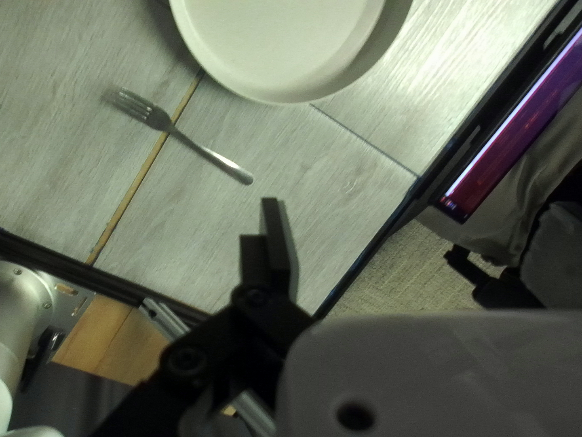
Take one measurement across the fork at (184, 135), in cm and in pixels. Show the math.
Actual size ≈ 17.5 cm
Edge pixels: (117, 94), (252, 176)
Size in pixels = √((252 − 117)² + (176 − 94)²) = 158 px
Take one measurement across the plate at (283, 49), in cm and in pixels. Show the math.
Actual size ≈ 20.5 cm
Edge pixels: (191, 51), (384, 51)
Size in pixels = 384 − 191 = 193 px
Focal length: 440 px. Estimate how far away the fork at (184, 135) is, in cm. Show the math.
Distance = focal length × actual size ÷ size in pixels = 440 × 17.5 ÷ 158 = 48.7 cm
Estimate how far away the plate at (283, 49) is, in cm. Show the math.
Distance = focal length × actual size ÷ size in pixels = 440 × 20.5 ÷ 193 = 46.7 cm
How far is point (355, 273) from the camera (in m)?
0.598
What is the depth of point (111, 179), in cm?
48.4
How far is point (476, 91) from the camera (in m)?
0.523
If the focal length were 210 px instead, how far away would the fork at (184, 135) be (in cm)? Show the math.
Distance = focal length × actual size ÷ size in pixels = 210 × 17.5 ÷ 158 = 23.3 cm
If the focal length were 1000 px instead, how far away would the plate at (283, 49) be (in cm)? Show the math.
Distance = focal length × actual size ÷ size in pixels = 1000 × 20.5 ÷ 193 = 106.2 cm
